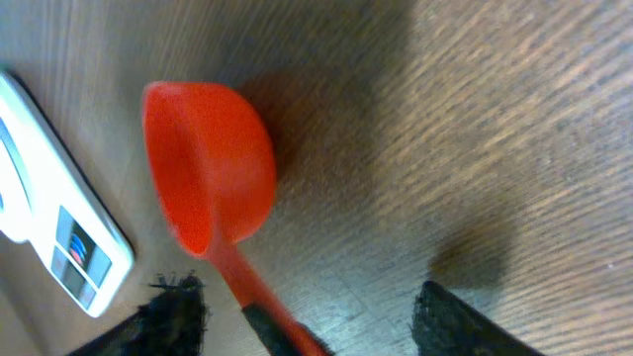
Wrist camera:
### Does aligning the hand with the scoop involve moving right? True or false?
False.

### How far should I advance the hand so its fingertips are level with the scale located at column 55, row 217?
12.7 centimeters.

### how far ahead of the gripper tips is the scoop along its axis
1.1 centimeters.

### need the TCP aimed at the scoop, camera frame up or down?
Up.

### Please report the left/right offset of the scale from the gripper.
19.1 centimeters left.

